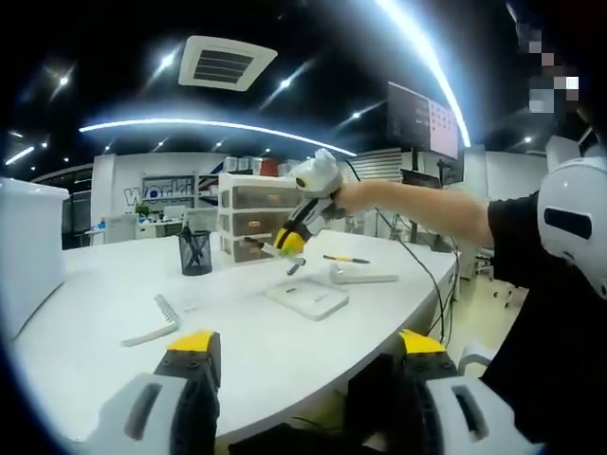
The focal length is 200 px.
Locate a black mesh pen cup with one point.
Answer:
(194, 253)

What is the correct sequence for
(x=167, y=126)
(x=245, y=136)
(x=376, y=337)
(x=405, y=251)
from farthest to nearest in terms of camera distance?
(x=245, y=136), (x=167, y=126), (x=405, y=251), (x=376, y=337)

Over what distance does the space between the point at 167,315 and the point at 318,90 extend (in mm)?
3378

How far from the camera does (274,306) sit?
29.6 cm

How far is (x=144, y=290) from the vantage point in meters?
0.293

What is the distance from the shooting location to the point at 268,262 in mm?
546

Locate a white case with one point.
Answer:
(363, 277)

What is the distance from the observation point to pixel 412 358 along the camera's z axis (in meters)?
0.069

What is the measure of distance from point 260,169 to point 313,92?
2945 mm

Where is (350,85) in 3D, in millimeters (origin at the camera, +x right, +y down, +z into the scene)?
(648, -2355, 2310)

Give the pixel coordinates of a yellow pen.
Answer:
[341,259]

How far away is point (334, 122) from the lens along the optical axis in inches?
144.08

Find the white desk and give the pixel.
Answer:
(114, 313)

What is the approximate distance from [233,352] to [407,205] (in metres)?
0.360

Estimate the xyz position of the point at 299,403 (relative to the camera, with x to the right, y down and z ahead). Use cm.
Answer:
(-0.7, 13.6, 12.8)

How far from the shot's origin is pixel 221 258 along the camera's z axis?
1.857 feet

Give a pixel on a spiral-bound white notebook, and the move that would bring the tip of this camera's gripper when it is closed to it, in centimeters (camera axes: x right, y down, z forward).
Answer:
[152, 320], offset (-20.6, 5.7, 6.9)

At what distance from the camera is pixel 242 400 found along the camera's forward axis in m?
0.121

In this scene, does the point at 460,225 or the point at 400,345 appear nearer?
the point at 400,345

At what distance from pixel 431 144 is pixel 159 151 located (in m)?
5.890

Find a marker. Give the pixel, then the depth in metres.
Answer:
(274, 250), 0.342 metres

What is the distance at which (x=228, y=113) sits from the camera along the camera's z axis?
2955mm

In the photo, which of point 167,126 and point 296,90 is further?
point 167,126
